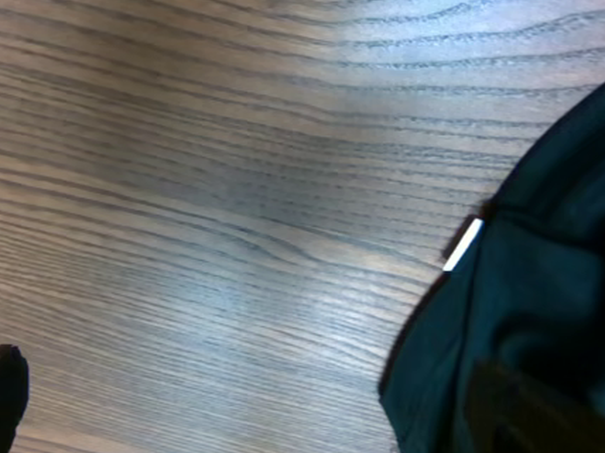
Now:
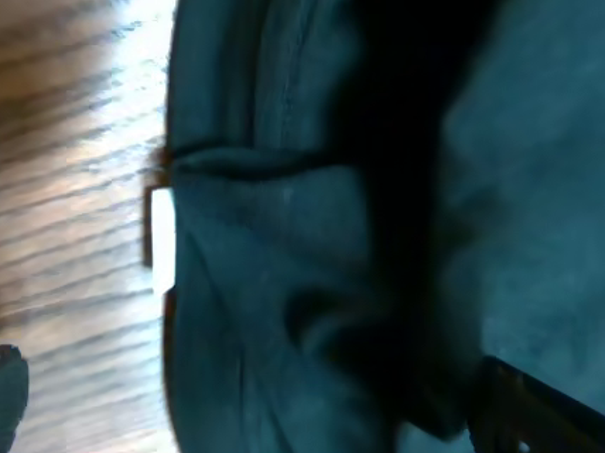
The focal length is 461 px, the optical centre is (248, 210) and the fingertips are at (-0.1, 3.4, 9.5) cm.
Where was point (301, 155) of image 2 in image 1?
[572, 238]
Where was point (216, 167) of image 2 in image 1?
[521, 223]
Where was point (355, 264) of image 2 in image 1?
[572, 311]
